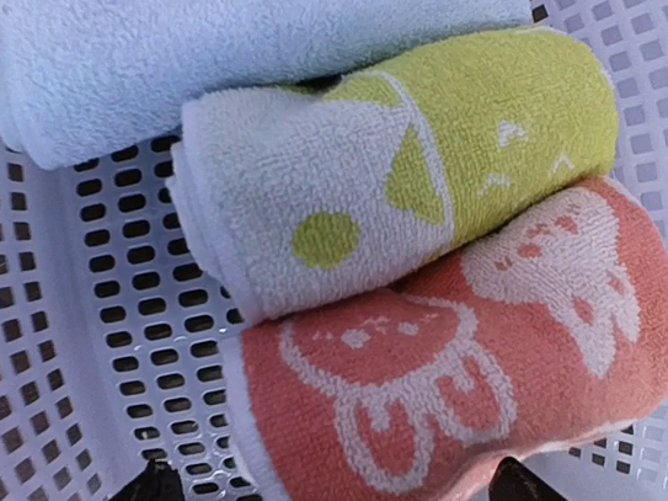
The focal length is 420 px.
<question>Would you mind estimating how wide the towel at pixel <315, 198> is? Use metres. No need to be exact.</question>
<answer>0.05 metres.</answer>
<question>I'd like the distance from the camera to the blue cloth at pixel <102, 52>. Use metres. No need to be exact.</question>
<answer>0.09 metres.</answer>
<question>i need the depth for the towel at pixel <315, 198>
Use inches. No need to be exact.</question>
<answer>4 inches.</answer>
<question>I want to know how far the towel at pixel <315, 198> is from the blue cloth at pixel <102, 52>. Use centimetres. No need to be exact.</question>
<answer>7 centimetres.</answer>
